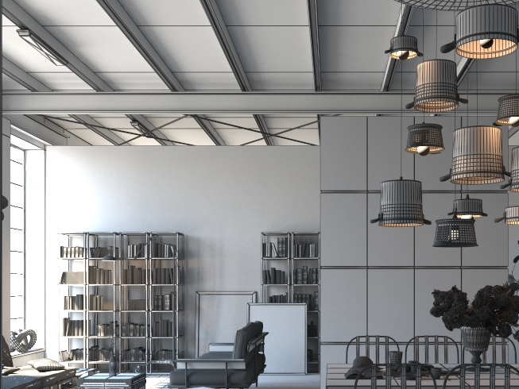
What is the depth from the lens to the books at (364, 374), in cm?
620.1
